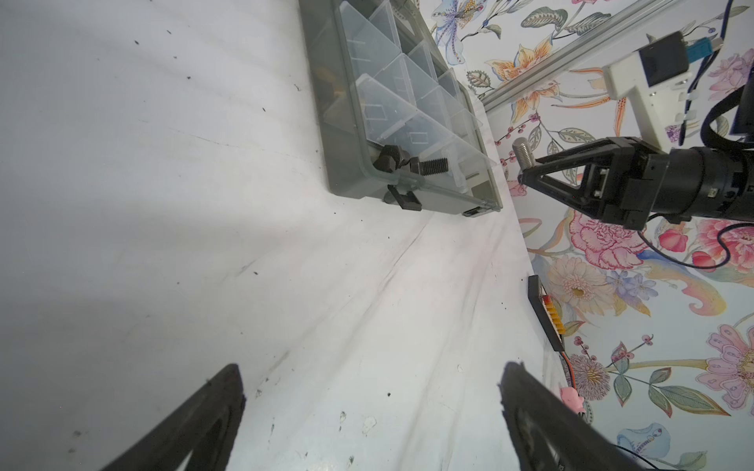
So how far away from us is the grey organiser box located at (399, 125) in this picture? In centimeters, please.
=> About 25.1 centimeters
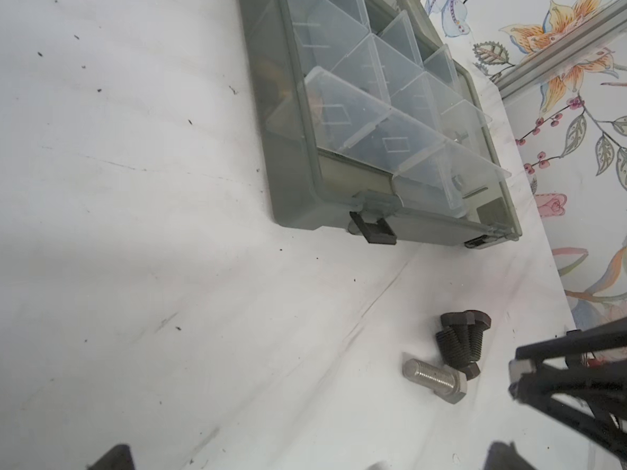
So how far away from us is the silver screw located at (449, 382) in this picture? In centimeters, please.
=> About 26.5 centimeters
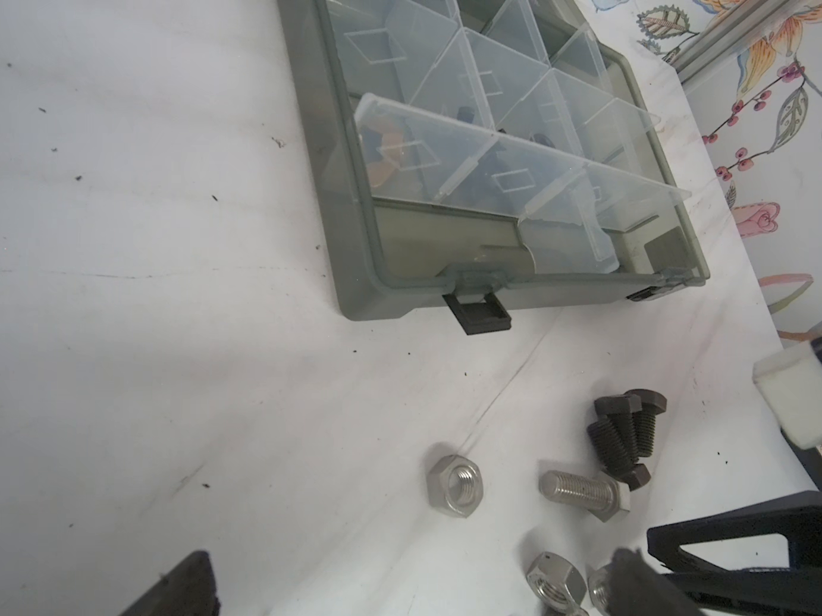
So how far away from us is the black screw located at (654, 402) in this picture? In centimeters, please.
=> About 26.5 centimeters
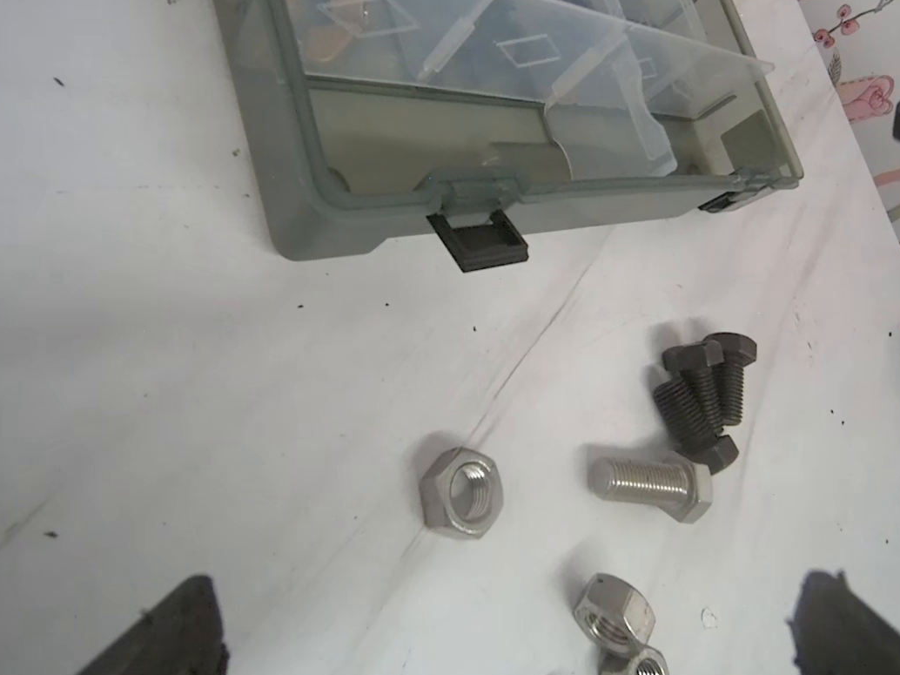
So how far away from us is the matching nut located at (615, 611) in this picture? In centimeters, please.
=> About 19.5 centimeters
